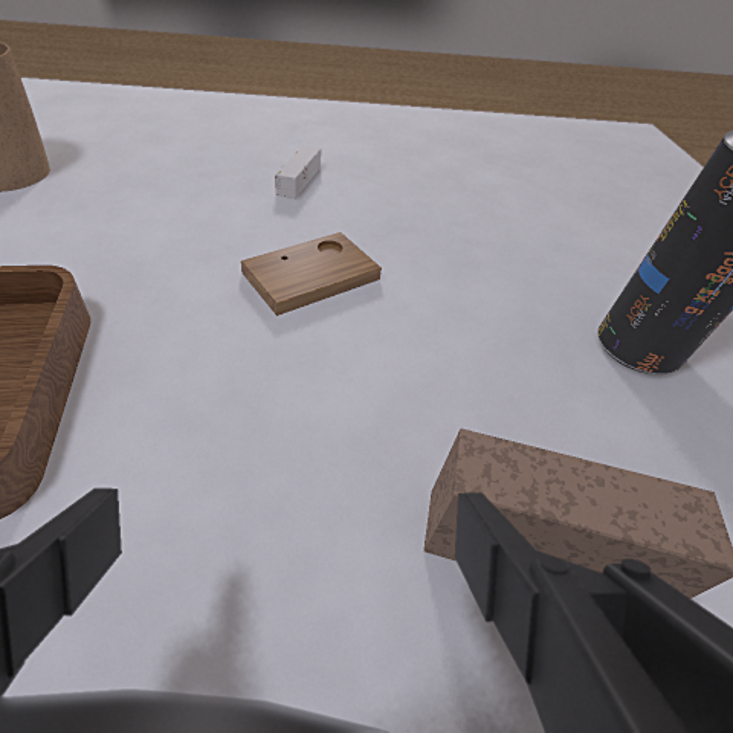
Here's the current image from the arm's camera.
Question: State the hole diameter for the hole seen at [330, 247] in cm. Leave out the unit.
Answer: 2.0

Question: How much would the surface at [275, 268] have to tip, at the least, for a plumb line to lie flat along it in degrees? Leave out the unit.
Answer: 89

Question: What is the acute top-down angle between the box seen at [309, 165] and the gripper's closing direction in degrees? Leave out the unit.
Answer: 72

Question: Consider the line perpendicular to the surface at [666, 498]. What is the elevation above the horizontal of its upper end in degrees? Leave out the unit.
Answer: 90

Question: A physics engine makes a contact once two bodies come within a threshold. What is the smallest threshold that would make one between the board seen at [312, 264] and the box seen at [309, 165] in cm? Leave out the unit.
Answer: 8.0

